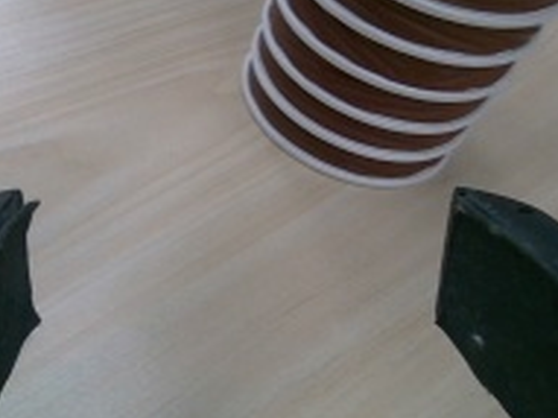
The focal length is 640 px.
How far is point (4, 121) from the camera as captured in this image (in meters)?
0.208

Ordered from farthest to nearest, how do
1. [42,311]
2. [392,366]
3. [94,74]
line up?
[94,74] > [392,366] > [42,311]

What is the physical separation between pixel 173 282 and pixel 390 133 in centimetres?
9.1

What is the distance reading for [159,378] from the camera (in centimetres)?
17.2

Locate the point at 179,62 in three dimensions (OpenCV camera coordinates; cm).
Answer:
(-4.1, -6.0, 25.4)

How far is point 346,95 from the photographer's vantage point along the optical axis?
216 millimetres

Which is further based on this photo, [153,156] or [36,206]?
[153,156]

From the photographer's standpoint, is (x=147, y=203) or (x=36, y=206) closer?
(x=36, y=206)

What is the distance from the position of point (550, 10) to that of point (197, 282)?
0.131 m

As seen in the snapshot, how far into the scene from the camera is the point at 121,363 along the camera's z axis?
171mm

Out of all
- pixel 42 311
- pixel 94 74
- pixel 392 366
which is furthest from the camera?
pixel 94 74

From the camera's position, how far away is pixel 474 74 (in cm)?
20.9

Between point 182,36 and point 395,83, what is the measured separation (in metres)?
0.102

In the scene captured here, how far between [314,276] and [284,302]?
0.015 metres

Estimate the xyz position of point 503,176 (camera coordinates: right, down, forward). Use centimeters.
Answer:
(8.8, -1.3, 27.2)

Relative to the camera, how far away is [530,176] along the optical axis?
277 millimetres

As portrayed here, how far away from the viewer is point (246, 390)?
0.179m

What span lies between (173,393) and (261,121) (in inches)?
4.43

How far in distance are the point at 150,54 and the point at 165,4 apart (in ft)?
0.118

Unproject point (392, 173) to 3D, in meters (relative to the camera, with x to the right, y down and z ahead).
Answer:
(0.040, -0.013, 0.241)

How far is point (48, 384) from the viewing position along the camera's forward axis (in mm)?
160

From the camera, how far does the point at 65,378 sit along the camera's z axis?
0.163m
